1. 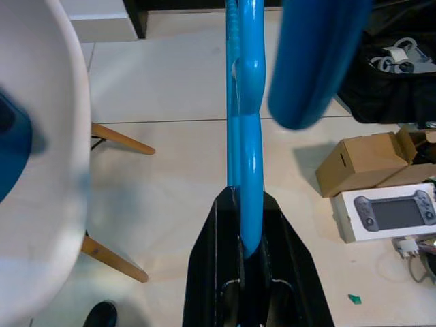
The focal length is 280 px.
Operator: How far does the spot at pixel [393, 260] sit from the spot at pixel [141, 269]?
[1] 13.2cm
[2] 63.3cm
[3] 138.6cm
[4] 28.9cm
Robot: 2
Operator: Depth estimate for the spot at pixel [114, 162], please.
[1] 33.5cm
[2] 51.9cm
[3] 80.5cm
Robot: 3
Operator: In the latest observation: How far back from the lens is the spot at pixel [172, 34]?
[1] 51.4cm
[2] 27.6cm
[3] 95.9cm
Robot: 3
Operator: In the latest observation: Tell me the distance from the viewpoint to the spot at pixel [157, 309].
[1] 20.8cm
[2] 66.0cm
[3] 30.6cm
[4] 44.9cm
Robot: 2
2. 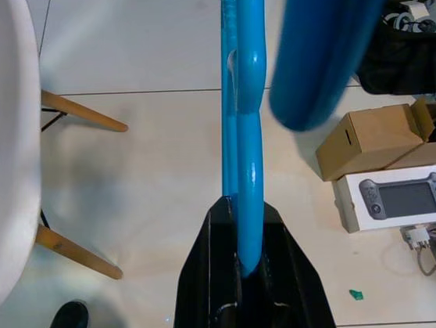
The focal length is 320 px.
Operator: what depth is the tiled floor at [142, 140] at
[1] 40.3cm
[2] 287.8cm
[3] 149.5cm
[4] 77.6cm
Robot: 4
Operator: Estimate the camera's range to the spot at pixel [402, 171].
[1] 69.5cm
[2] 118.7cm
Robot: 1
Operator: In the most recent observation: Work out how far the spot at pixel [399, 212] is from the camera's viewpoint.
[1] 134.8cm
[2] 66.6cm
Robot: 2
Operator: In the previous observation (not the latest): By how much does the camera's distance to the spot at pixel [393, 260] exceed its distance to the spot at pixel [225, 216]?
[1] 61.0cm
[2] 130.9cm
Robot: 1
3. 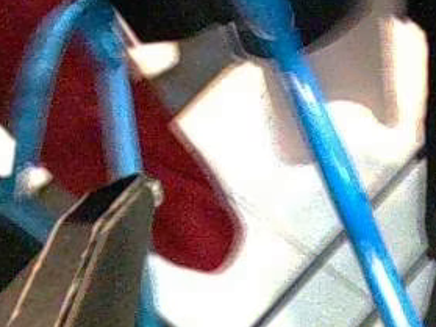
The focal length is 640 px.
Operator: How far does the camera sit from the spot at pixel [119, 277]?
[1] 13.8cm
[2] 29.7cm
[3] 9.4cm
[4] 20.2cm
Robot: 3
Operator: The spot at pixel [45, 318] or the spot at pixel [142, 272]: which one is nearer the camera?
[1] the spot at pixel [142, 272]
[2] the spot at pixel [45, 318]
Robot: 2
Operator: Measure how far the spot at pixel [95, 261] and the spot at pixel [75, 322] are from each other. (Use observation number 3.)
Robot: 0.9cm.
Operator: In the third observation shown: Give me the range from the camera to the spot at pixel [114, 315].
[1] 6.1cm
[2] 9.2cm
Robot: 2
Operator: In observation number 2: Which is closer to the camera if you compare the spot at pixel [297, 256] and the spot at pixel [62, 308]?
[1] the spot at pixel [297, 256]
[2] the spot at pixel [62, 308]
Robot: 1
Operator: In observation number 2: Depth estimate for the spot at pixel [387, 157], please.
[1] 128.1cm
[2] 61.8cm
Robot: 2
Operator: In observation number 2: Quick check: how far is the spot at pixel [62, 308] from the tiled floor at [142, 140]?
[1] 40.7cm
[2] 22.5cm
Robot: 1
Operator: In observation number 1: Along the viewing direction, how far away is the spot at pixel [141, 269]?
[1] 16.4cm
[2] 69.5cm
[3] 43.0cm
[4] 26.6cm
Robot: 2
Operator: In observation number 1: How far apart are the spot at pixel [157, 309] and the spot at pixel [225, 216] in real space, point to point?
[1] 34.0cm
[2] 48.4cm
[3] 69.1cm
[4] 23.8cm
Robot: 3
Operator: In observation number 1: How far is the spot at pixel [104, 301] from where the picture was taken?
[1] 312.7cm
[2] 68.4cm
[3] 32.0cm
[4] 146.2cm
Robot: 2
